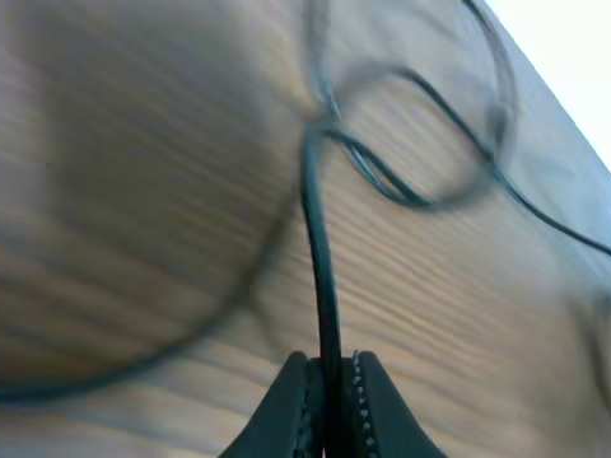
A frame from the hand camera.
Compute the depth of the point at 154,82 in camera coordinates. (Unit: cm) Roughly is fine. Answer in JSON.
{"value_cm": 15}
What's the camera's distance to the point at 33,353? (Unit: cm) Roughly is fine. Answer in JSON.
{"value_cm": 12}
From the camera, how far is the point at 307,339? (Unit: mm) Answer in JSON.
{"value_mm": 172}
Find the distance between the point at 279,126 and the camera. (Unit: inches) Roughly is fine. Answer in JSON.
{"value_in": 7}
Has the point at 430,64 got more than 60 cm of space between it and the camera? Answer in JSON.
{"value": false}
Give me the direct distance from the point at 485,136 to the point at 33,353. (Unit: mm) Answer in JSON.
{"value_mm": 284}
